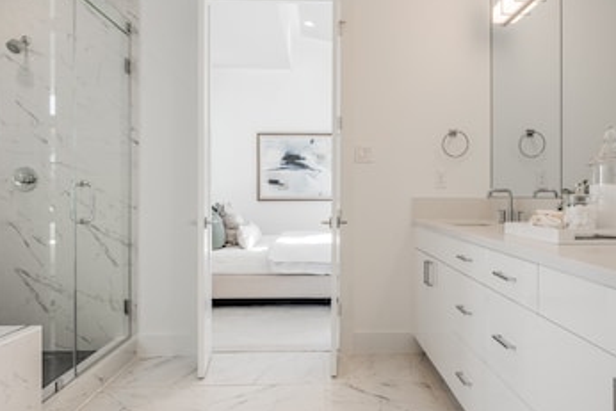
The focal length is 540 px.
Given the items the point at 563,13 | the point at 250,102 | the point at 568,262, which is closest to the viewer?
the point at 568,262

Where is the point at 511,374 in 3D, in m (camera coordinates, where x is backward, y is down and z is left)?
(-1.61, 0.52, -0.62)

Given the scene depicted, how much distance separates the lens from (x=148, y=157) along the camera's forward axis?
3.34 meters

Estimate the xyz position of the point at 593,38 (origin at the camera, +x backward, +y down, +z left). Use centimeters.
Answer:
(-223, -72, -122)

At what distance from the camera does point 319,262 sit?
4.50m

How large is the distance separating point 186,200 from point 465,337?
6.33 feet

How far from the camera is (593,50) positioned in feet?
7.31

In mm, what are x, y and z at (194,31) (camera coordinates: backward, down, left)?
(-3329, -1075, 691)

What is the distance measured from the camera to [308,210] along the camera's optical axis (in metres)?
6.31

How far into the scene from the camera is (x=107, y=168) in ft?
10.3

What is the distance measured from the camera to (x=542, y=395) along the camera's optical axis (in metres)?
1.39

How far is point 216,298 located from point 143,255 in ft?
4.42

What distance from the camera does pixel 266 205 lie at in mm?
6316

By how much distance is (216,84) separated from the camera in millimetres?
6322

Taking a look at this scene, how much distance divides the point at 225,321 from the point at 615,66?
312 cm

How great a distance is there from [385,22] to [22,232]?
7.61 feet

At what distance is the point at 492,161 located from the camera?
3.28 metres

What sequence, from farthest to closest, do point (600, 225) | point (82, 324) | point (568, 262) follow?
point (82, 324) > point (600, 225) > point (568, 262)

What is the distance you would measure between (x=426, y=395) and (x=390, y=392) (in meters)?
0.18

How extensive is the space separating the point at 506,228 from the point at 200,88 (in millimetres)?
1687

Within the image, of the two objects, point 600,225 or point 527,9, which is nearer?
point 600,225

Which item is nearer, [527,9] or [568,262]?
[568,262]

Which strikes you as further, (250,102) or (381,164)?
(250,102)
